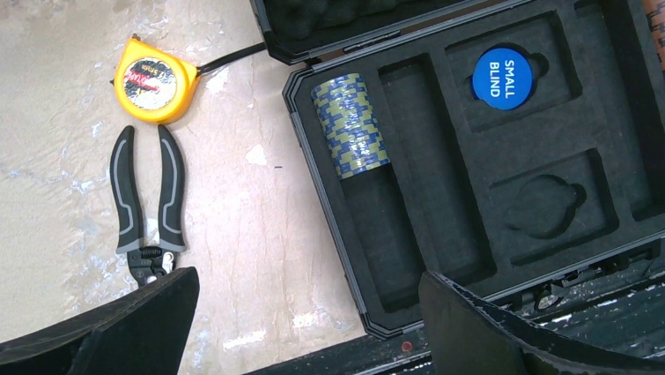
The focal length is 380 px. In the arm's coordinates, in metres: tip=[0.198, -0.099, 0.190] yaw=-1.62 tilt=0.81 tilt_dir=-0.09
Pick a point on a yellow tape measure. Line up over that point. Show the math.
Yellow tape measure: pixel (155, 83)
Going straight down, the gripper lands at: (306, 234)
Gap right in the picture ~ -0.119 m
Gap up in the picture ~ 0.119 m
Picture right, in the arm's axes = (cos(yaw), sin(yaw)) = (cos(-1.62), sin(-1.62)) = (-0.049, -0.999)
Picture up, in the arm's axes = (-sin(yaw), cos(yaw)) = (0.999, -0.049)
Move = gap right * picture right + gap up * picture up = -0.119 * (-0.049, -0.999) + 0.119 * (0.999, -0.049) = (0.125, 0.113) m
New position = tip + move = (0.198, -0.099) + (0.125, 0.113) = (0.323, 0.014) m
Distance to move = sqrt(0.125**2 + 0.113**2) = 0.169 m
Already lined up (within 0.02 m)? 0.169 >= 0.02, so no
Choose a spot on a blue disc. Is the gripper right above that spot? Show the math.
Blue disc: pixel (502, 75)
Going straight down, the gripper lands at: (306, 234)
Gap right in the picture ~ 0.153 m
Gap up in the picture ~ 0.129 m
Picture right, in the arm's axes = (cos(yaw), sin(yaw)) = (cos(-1.62), sin(-1.62)) = (-0.049, -0.999)
Picture up, in the arm's axes = (-sin(yaw), cos(yaw)) = (0.999, -0.049)
Move = gap right * picture right + gap up * picture up = 0.153 * (-0.049, -0.999) + 0.129 * (0.999, -0.049) = (0.121, -0.159) m
New position = tip + move = (0.198, -0.099) + (0.121, -0.159) = (0.319, -0.258) m
Distance to move = sqrt(0.121**2 + (-0.159)**2) = 0.200 m
Lined up (within 0.02 m)? 0.200 >= 0.02, so no
